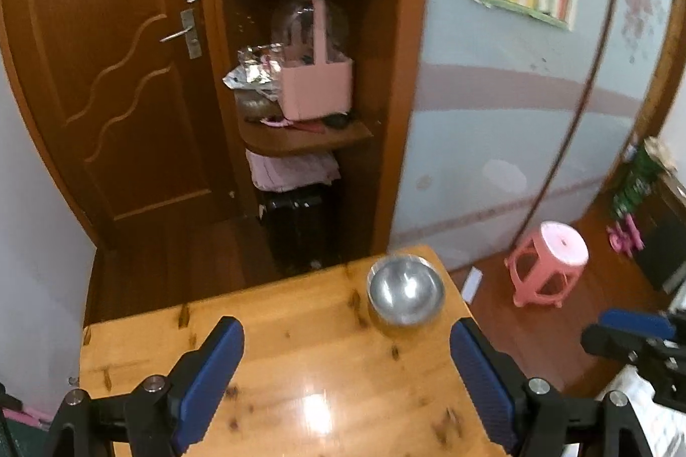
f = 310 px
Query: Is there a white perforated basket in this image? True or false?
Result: false
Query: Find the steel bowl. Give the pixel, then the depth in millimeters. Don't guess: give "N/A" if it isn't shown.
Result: (406, 292), 443 mm
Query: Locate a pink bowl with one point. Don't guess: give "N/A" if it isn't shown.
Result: N/A
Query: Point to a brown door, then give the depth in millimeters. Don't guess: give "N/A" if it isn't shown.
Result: (115, 101), 850 mm
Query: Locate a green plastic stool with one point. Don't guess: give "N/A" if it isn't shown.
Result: N/A
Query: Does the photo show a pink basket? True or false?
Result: true
